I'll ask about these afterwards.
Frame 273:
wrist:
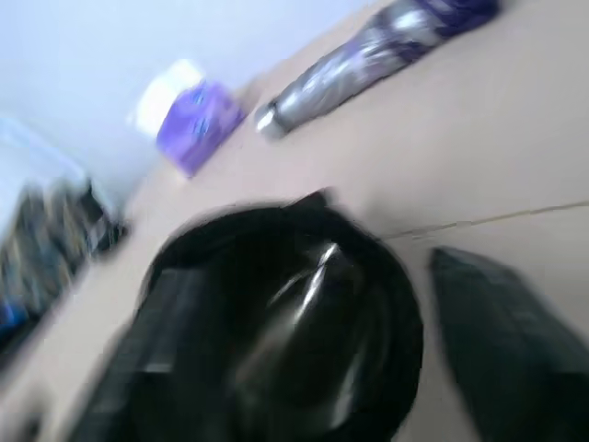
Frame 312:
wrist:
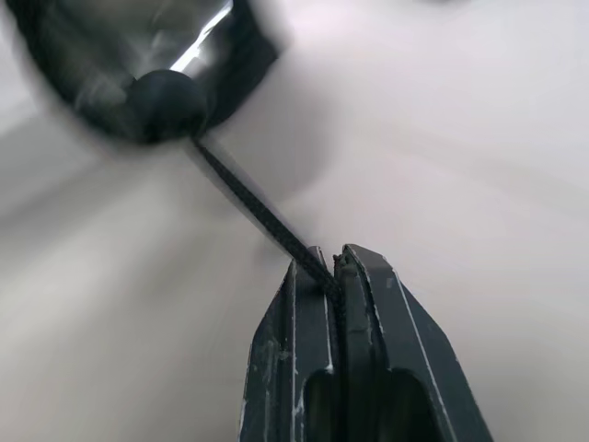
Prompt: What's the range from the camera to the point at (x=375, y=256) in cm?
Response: 8.0 cm

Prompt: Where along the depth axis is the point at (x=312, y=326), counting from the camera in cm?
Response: 6.6 cm

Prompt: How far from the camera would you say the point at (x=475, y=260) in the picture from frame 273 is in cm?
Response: 8.3 cm

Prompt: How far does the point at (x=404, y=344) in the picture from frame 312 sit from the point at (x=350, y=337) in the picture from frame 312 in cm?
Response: 0.9 cm

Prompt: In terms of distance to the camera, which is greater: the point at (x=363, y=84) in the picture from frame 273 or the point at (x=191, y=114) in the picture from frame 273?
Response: the point at (x=191, y=114) in the picture from frame 273

